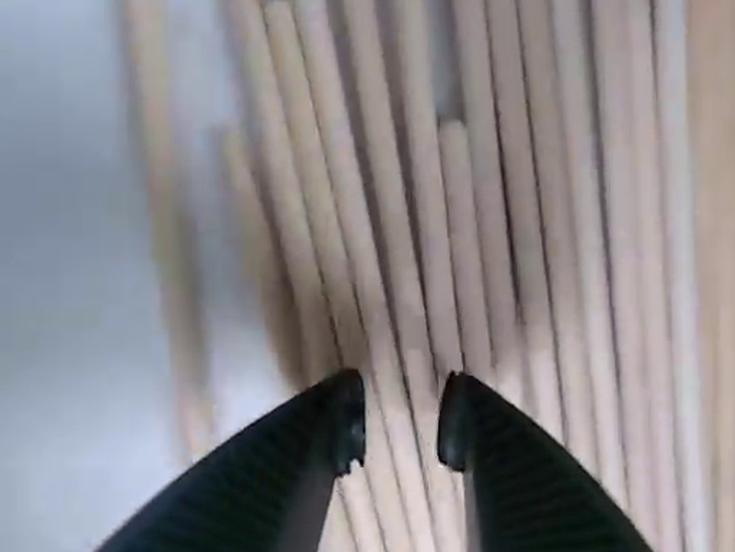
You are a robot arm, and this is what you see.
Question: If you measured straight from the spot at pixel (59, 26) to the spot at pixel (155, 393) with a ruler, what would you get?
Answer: roughly 77 mm

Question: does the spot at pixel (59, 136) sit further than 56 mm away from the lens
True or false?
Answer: true

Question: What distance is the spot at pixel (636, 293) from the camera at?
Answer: roughly 146 mm

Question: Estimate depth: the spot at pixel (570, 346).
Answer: roughly 148 mm

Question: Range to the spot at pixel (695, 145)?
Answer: roughly 138 mm

